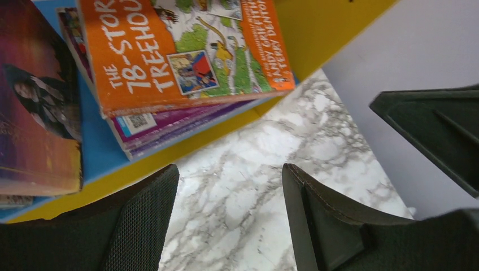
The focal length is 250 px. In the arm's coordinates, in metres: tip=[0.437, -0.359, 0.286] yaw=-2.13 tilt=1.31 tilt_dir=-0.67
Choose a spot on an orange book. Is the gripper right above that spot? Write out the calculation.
Orange book: at (183, 53)
Where the gripper would land: (165, 215)
Gap right in the picture ≈ -0.029 m (measured in the arm's xy plane; from this camera angle, the point appears right of the landing spot)
Gap up in the picture ≈ 0.118 m
Picture right, in the arm's axes = (cos(yaw), sin(yaw)) = (cos(-2.13), sin(-2.13)) = (-0.531, -0.848)
Picture up, in the arm's axes = (-sin(yaw), cos(yaw)) = (0.848, -0.531)
Move = gap right × picture right + gap up × picture up = -0.029 × (-0.531, -0.848) + 0.118 × (0.848, -0.531) = (0.115, -0.038) m
Target = tip + move = (0.437, -0.359) + (0.115, -0.038) = (0.552, -0.397) m
Length of the move = √(0.115² + (-0.038)²) = 0.121 m
Lined up (within 0.02 m)? 0.121 ≥ 0.02, so no
